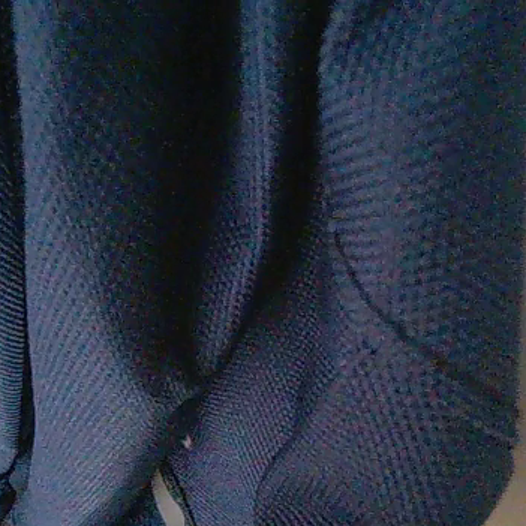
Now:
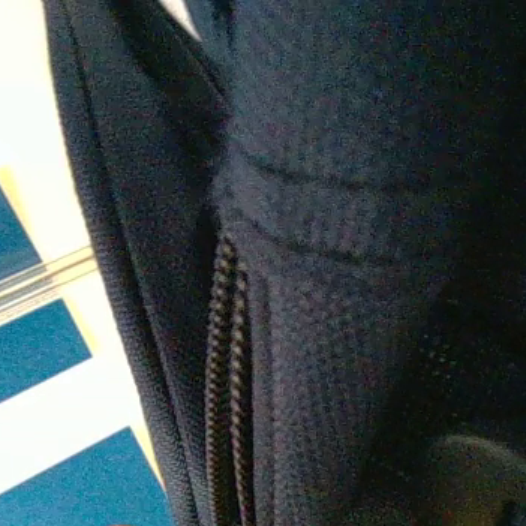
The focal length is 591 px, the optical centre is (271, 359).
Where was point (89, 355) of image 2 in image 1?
out of view
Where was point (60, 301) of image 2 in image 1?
out of view
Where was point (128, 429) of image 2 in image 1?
out of view
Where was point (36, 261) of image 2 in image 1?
out of view
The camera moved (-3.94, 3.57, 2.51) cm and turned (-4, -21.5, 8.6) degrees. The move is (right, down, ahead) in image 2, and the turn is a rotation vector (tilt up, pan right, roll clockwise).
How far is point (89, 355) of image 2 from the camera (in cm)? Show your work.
In image 1: out of view, so can't triangulate
Depth by eye ≈ 81.7 cm
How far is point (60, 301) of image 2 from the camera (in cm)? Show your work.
In image 1: out of view, so can't triangulate
Depth by eye ≈ 82.4 cm
